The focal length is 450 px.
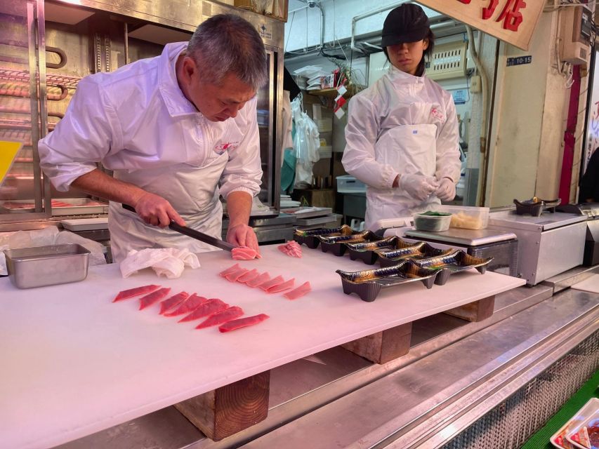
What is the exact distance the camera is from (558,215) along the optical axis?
7.72ft

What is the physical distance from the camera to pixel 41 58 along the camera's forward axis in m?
2.93

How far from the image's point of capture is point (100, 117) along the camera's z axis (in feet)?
5.53

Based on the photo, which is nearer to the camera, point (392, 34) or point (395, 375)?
point (395, 375)

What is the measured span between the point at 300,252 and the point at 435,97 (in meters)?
1.81

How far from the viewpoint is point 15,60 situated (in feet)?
10.1

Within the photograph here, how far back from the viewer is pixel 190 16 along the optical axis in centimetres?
345

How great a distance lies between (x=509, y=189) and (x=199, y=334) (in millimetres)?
4035

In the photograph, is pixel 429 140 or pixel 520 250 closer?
pixel 520 250

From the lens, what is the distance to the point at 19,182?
11.1 feet

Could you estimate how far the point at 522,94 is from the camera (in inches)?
163

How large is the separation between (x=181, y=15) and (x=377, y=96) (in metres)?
1.64

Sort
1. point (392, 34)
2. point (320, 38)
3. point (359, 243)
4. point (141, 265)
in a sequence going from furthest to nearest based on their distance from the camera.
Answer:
point (320, 38) → point (392, 34) → point (359, 243) → point (141, 265)

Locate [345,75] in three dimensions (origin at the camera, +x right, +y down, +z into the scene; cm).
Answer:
(66, -211, 643)

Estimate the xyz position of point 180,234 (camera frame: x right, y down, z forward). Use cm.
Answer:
(-55, 5, 211)

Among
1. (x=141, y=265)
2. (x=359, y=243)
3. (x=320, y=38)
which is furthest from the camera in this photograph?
(x=320, y=38)

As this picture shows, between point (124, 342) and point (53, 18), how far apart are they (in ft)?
11.4

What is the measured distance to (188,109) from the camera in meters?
1.71

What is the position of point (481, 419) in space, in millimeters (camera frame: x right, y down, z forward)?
(463, 496, 1155)

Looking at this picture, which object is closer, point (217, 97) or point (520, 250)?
point (217, 97)

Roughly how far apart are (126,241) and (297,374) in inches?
51.8

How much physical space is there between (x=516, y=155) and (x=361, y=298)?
3.62 metres

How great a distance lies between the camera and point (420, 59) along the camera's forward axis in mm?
2896
